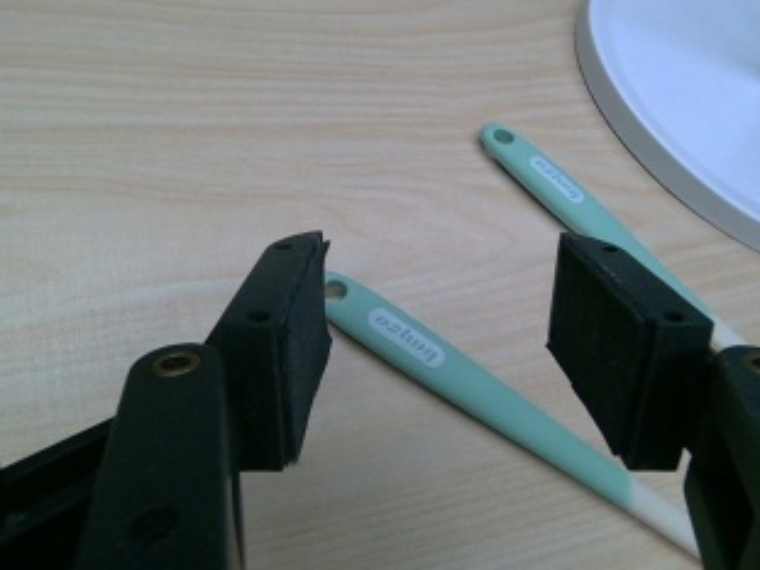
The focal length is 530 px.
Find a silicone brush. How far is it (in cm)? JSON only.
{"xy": [365, 314], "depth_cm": 15.2}
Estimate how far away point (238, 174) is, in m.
0.174
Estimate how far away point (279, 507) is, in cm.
12.9
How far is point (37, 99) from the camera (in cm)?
17.1
